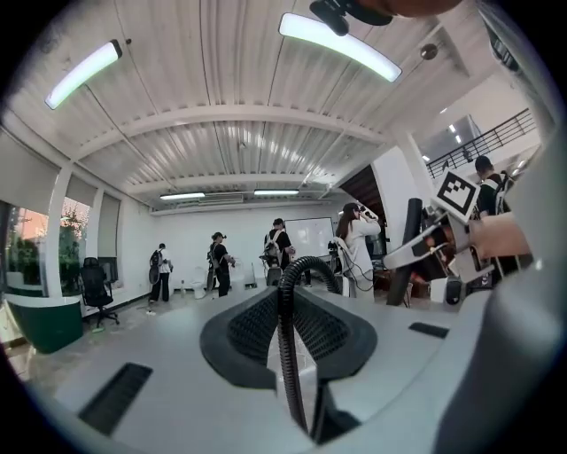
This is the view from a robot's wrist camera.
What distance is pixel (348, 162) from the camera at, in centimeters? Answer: 273.1 centimeters
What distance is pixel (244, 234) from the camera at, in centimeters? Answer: 399.3 centimeters
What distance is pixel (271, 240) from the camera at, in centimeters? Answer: 226.6 centimeters
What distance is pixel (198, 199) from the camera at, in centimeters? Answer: 330.8 centimeters
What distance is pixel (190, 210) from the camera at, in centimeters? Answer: 345.5 centimeters
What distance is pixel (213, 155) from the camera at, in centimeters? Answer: 207.5 centimeters
